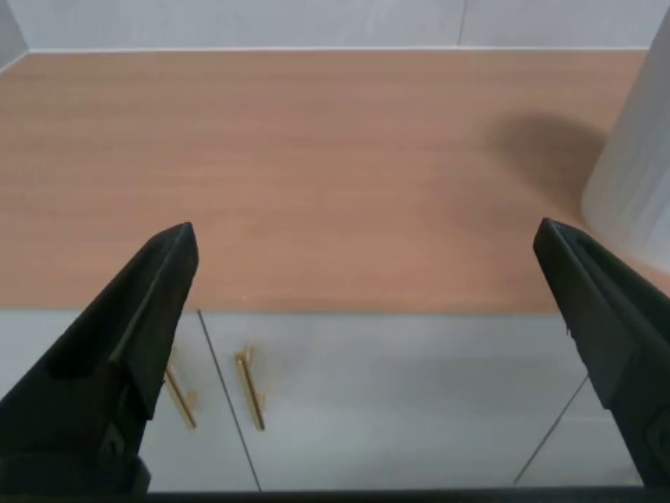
**Question:** i need the depth for pixel x=620, y=64
I need it in m. Reply in plain English.
**Answer:** 0.803m or so.

**Question:** Does pixel x=324, y=95 or pixel x=454, y=207 sit farther from the camera? Reply in plain English.
**Answer:** Pixel x=324, y=95 lies farther out.

**Question:** Could you estimate how far pixel x=469, y=359 is from the camera in m? Reply in plain English.
**Answer:** 0.480m from the camera.

**Question:** I need to know which is nearer the camera, pixel x=200, y=470 or pixel x=20, y=164. Reply in plain English.
**Answer:** Pixel x=20, y=164 sits closer.

**Question:** Estimate depth: pixel x=641, y=194. I need it in m. Reply in plain English.
**Answer:** 0.402m, roughly.

